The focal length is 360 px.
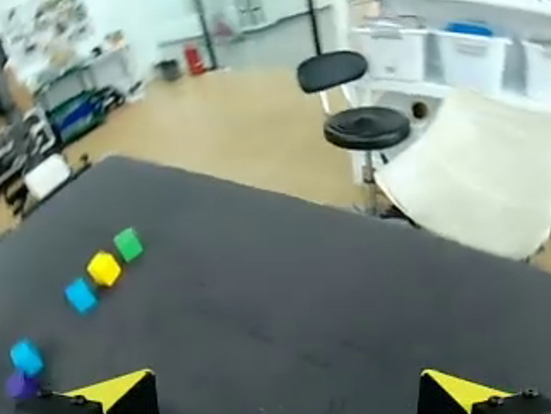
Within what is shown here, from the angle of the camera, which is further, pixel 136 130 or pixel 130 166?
pixel 136 130

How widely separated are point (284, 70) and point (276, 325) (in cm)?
388.4

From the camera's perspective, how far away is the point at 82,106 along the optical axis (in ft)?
12.101

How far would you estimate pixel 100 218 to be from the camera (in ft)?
2.006

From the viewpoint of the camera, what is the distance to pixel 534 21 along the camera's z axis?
46.10 inches

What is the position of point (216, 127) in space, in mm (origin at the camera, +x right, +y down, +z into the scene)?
(-480, -650, 2870)

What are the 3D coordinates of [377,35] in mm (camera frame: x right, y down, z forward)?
(386, -694, 1282)

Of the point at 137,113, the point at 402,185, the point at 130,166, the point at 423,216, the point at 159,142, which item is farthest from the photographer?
the point at 137,113

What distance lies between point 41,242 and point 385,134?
105.0 cm

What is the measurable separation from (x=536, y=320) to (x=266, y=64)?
4390 millimetres

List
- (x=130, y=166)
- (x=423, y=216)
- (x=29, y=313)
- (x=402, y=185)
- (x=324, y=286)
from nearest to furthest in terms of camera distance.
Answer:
(x=324, y=286) → (x=29, y=313) → (x=130, y=166) → (x=423, y=216) → (x=402, y=185)

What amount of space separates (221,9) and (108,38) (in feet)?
5.360

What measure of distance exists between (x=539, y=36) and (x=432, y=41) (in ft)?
1.957

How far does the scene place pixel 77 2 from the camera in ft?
12.172

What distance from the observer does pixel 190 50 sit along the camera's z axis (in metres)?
4.437

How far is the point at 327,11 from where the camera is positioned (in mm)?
3239

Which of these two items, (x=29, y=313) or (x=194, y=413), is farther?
(x=29, y=313)

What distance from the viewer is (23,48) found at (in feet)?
10.823

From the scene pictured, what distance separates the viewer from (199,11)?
13.315 feet

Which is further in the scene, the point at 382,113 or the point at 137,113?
the point at 137,113

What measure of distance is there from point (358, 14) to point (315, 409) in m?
1.558

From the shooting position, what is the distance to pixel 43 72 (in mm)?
3588

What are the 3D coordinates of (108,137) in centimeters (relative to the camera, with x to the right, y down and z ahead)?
(-167.5, -73.0, 333.5)
